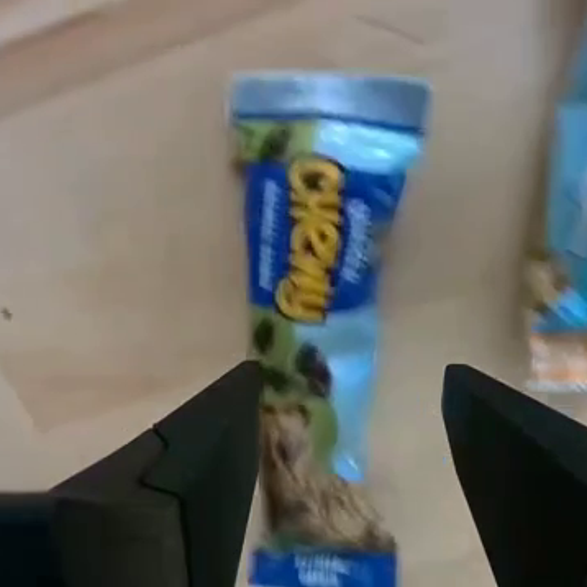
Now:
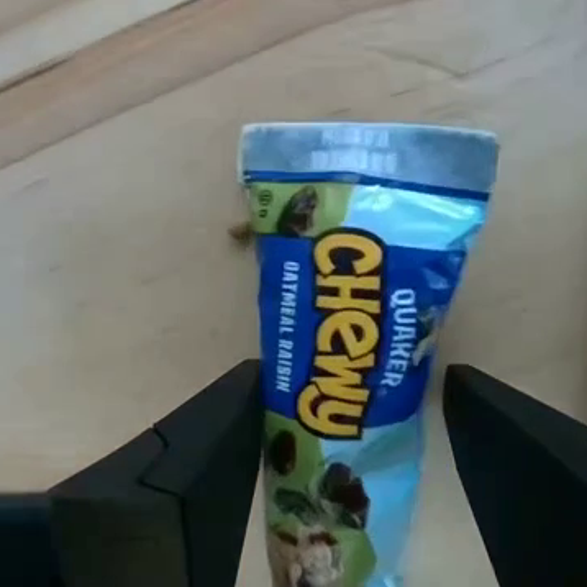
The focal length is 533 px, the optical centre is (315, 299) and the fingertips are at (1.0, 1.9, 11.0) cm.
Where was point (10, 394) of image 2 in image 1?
[40, 294]
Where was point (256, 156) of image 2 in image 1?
[243, 100]
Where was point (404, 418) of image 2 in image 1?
[358, 307]
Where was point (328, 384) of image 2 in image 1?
[300, 279]
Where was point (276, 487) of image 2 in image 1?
[259, 364]
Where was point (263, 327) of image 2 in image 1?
[247, 234]
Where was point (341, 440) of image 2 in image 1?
[310, 325]
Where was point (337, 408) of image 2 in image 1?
[306, 298]
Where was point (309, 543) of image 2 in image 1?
[284, 412]
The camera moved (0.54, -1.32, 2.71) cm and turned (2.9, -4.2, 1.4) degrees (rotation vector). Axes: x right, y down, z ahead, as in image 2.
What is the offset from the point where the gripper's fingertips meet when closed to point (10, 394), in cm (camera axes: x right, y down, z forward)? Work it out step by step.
In image 1: (40, 294)
Lens distortion: small
Without the rotation = (40, 294) rotated by (-2.9, 4.2, -1.4) degrees = (88, 327)
Shift in x = 88 − 10 = 78 px
Pixels from centre = 88 − 315 = -227 px
Depth = (focal length × move right − pixels from centre × move ahead) ÷ shift = (533 × 0.54 − (-227) × 2.71) ÷ 78 = (287.82 − (-615.17)) ÷ 78 = 902.99 ÷ 78 = 11.6 cm
Right of the camera = (x − centre x) × depth ÷ focal length = (10 − 315) × 11.6 ÷ 533 = -6.6 cm
Down from the camera = (y − centre y) × depth ÷ focal length = (394 − 299) × 11.6 ÷ 533 = 2.1 cm
Offset = (right, down, depth) − fingertips = (-6.6, 2.1, 11.6) − (1.0, 1.9, 11.0) = (-7.6, 0.2, 0.6) cm
If I closed now, would that point be between the fingertips? no
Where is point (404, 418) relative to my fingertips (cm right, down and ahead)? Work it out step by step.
In image 1: (358, 307)
Lens distortion: small
Without the rotation = (358, 307) rotated by (-2.9, 4.2, -1.4) degrees = (398, 333)
Shift in y = 333 − 418 = -85 px
Pixels from centre = 333 − 299 = 34 px
Depth = (focal length × move down − pixels from centre × move ahead) ÷ shift = (533 × (-1.32) − 34 × 2.71) ÷ (-85) = (-703.56 − 92.14) ÷ (-85) = -795.7 ÷ (-85) = 9.4 cm
Right of the camera = (x − centre x) × depth ÷ focal length = (404 − 315) × 9.4 ÷ 533 = 1.6 cm
Down from the camera = (y − centre y) × depth ÷ focal length = (418 − 299) × 9.4 ÷ 533 = 2.1 cm
Offset = (right, down, depth) − fingertips = (1.6, 2.1, 9.4) − (1.0, 1.9, 11.0) = (0.6, 0.2, -1.6) cm
If I closed now, would that point be between the fingertips? yes
